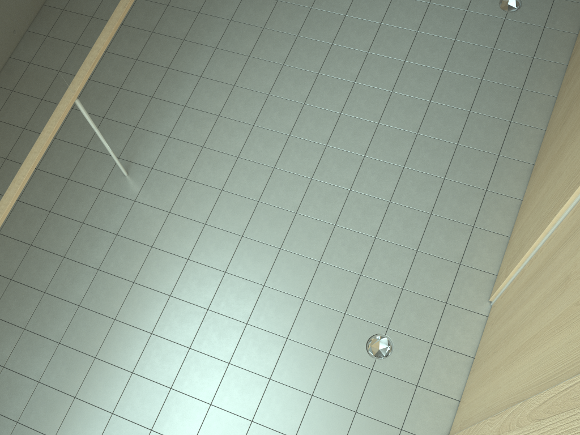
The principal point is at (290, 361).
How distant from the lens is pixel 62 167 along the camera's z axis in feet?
13.4

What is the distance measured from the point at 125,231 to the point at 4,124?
1.65 m

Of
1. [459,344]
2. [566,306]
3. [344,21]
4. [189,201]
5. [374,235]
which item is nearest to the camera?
[566,306]

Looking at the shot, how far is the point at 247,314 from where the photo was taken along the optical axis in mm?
3560

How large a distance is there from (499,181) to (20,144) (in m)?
3.99

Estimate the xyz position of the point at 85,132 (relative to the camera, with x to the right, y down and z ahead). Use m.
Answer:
(-1.76, -1.97, 4.14)

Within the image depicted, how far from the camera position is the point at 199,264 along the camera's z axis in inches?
146

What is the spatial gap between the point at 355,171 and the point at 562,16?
2.20 metres

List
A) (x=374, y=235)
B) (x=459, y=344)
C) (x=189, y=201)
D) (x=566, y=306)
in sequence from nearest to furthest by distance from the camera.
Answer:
(x=566, y=306), (x=459, y=344), (x=374, y=235), (x=189, y=201)

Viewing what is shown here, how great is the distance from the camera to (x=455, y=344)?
11.0 ft

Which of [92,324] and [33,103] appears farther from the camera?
[33,103]

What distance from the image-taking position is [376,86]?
397 centimetres

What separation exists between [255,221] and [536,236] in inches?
79.3

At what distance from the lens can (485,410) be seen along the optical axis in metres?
2.45

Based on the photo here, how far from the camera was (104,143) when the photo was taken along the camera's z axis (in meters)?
3.61

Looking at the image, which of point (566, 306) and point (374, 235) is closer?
point (566, 306)

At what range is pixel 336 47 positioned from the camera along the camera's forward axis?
411 cm

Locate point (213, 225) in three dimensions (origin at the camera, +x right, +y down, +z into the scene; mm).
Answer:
(-603, -1068, 3783)

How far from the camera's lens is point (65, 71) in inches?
171

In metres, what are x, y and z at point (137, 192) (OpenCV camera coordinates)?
(-1.25, -1.38, 3.93)

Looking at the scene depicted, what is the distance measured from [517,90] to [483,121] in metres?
0.39

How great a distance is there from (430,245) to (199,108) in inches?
89.8

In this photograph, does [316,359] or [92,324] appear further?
[92,324]
